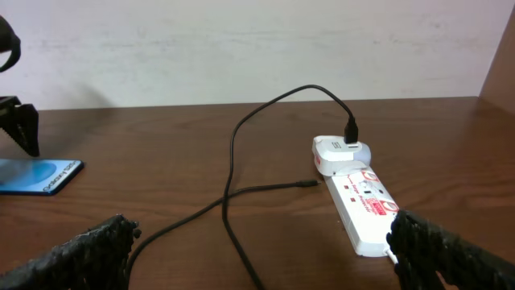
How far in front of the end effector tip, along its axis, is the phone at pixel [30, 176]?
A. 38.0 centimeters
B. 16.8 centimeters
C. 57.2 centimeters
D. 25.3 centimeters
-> D
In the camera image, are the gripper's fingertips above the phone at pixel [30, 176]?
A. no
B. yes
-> A
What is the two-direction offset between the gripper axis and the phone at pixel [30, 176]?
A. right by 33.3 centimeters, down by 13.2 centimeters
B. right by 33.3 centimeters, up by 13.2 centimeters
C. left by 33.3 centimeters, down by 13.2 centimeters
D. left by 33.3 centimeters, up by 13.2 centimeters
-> C
